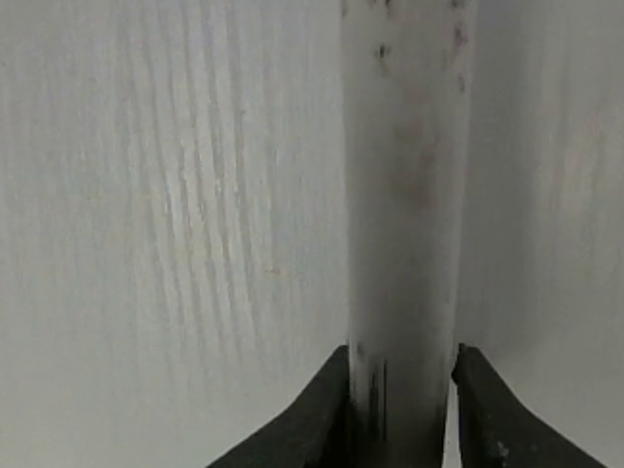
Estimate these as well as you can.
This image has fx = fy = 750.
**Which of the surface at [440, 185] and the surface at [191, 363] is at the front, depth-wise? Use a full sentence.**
In the comparison between the surface at [440, 185] and the surface at [191, 363], the closer to the camera is the surface at [440, 185].

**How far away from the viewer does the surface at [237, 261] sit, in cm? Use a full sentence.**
The range from the camera to the surface at [237, 261] is 14.9 centimeters.

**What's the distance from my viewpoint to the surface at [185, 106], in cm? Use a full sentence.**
From the lens, the surface at [185, 106] is about 14.0 centimeters away.

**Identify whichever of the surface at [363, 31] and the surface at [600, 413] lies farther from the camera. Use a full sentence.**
Out of the surface at [363, 31] and the surface at [600, 413], the one further from the camera is the surface at [600, 413].

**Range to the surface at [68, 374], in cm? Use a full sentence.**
Looking through the camera, the surface at [68, 374] is about 16.4 centimeters away.

